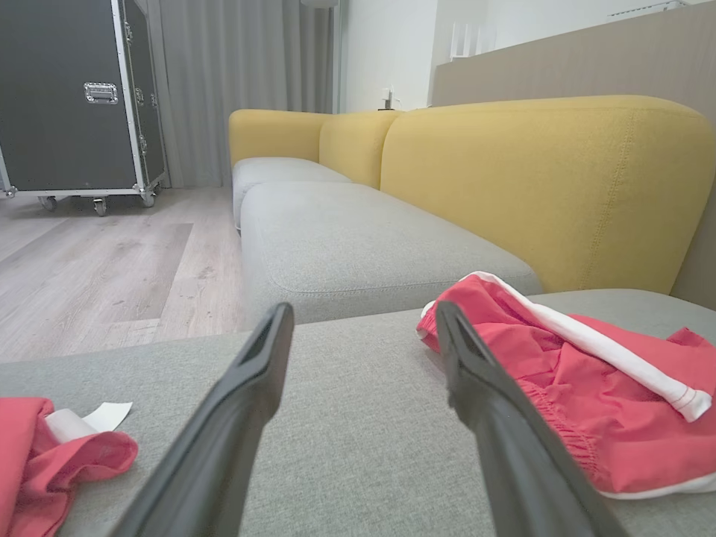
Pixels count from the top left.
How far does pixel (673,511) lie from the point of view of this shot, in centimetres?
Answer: I'd estimate 19.9cm.
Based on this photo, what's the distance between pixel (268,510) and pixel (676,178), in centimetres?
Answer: About 86.0cm, straight-line.
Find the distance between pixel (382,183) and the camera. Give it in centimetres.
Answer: Its depth is about 162.6cm.
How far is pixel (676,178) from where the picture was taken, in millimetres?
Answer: Maybe 668mm.
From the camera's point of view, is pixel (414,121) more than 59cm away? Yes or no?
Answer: yes
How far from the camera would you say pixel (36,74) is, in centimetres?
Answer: It's roughly 186.8cm from the lens.
